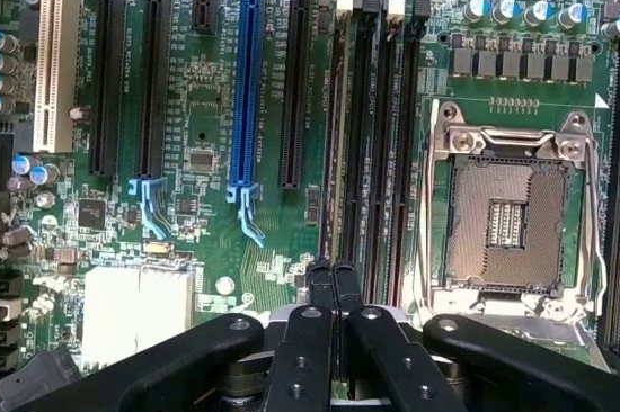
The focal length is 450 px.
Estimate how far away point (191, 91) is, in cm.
19.5
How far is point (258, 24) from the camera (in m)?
0.19
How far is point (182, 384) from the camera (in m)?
0.09
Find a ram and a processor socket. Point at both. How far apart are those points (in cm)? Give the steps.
Ram: pixel (333, 160), depth: about 19.2 cm
Processor socket: pixel (506, 216), depth: about 19.2 cm
Difference across the image: about 8.0 cm
Depth difference = 19.2 - 19.2 = 0.0 cm
Straight-line distance = sqrt(difference across the image^2 + depth difference^2) = sqrt(8.0^2 + 0.0^2) = 8.0 cm
